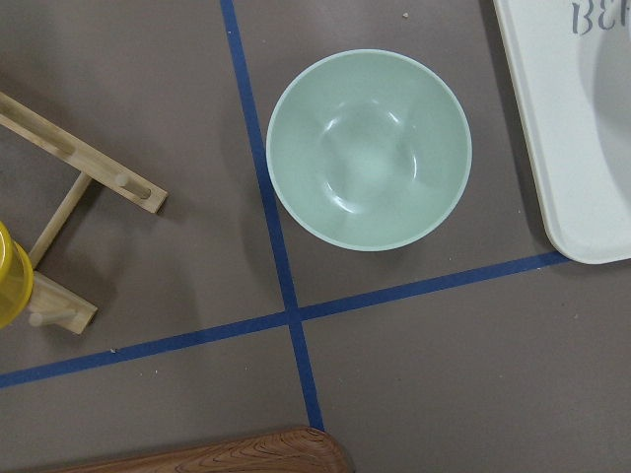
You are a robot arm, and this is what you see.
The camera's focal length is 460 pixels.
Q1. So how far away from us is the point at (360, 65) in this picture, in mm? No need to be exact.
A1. 310

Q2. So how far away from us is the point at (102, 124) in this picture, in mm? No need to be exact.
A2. 355

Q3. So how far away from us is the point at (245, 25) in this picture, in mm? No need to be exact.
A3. 363

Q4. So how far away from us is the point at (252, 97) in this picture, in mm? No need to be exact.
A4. 358

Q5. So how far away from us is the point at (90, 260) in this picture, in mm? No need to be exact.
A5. 347

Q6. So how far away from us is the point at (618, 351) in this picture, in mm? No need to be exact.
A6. 346

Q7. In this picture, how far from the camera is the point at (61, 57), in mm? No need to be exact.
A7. 359

